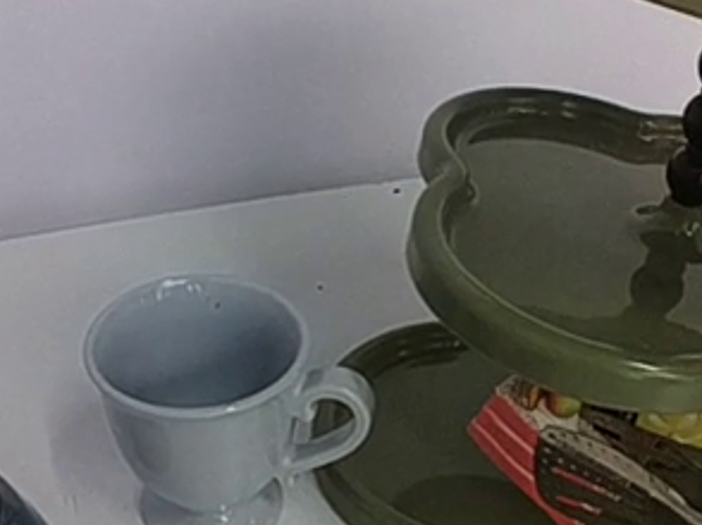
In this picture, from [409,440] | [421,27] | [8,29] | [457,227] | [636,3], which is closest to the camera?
[457,227]

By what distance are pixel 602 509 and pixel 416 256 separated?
0.128 metres

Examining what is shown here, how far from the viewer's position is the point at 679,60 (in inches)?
27.32

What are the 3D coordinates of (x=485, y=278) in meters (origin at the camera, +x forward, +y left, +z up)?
(0.274, -0.046, -0.005)

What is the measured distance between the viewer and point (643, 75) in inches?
27.14

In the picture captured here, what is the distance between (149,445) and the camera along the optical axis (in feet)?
0.939

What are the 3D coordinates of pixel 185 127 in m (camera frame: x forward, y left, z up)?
(0.565, 0.118, 0.096)

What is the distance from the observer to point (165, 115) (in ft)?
1.821

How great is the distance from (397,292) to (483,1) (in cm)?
24.6

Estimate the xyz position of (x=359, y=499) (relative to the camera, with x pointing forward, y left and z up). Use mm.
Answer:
(346, -4, -104)

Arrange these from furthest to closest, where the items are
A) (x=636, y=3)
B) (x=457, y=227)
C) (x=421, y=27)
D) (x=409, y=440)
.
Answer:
1. (x=636, y=3)
2. (x=421, y=27)
3. (x=409, y=440)
4. (x=457, y=227)

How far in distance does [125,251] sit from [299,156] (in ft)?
0.512

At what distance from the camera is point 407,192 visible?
616mm

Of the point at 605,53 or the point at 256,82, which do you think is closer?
the point at 256,82

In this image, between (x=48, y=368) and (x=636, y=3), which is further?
(x=636, y=3)

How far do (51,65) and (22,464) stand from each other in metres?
0.270

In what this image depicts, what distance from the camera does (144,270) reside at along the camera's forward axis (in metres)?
0.511

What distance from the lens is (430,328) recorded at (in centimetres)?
45.9

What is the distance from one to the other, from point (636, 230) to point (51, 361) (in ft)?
1.029

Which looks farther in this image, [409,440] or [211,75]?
[211,75]

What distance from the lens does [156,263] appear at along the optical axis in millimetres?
521

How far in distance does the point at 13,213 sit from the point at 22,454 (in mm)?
232

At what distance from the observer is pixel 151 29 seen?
1.699 ft
